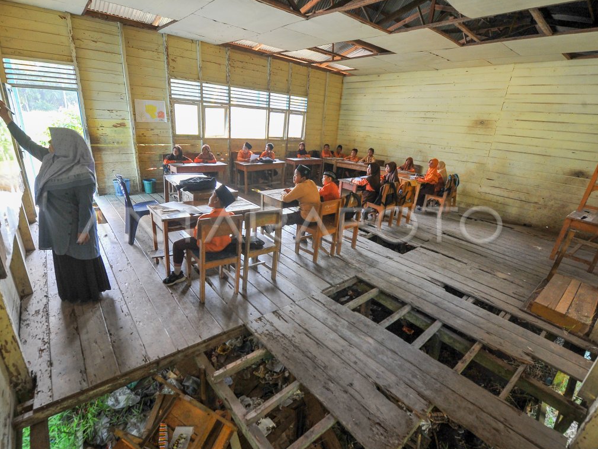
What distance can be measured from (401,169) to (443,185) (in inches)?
61.9

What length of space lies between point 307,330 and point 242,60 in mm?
7357

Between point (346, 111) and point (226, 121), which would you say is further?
point (346, 111)

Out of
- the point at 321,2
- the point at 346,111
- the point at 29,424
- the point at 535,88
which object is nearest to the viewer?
the point at 29,424

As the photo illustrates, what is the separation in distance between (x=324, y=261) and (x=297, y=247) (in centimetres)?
42

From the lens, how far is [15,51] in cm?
479

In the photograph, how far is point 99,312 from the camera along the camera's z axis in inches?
102

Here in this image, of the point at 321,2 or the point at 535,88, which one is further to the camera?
the point at 535,88

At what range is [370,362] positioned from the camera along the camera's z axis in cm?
235

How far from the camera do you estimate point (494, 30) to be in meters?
5.22

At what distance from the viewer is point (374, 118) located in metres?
9.21

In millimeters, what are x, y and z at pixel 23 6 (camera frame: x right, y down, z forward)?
(-4590, -3619, 4703)

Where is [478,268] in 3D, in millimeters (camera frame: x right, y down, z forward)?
(2499, 612, 4163)

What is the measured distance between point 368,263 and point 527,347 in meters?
1.82

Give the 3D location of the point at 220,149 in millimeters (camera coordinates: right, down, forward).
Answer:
(-2135, -2011, 7787)

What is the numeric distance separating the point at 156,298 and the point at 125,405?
0.91 metres

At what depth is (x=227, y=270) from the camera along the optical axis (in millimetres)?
3483

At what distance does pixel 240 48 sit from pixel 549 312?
796 cm

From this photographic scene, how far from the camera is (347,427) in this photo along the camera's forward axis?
1.84 m

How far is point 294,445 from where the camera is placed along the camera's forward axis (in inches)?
68.4

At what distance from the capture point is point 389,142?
8929 millimetres

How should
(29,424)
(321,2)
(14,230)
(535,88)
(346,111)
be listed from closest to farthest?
(29,424) < (14,230) < (321,2) < (535,88) < (346,111)

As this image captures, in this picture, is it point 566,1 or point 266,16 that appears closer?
point 566,1
